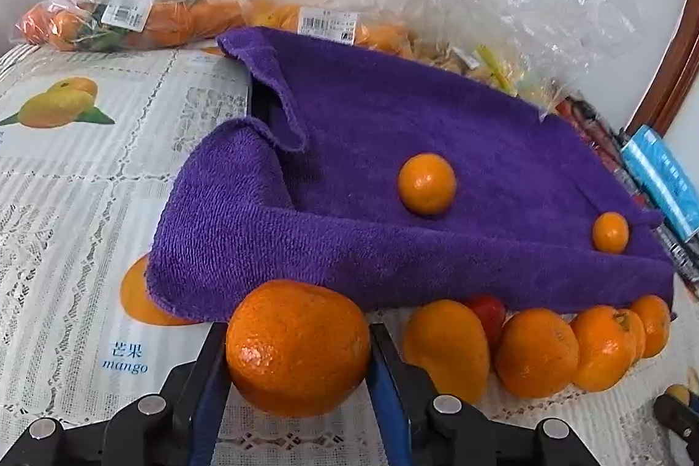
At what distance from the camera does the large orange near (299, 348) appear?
9.1 centimeters.
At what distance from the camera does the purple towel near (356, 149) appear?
22.7 centimeters.
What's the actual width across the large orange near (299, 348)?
4.0 centimeters.
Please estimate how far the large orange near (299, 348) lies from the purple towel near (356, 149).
16.2 centimeters.
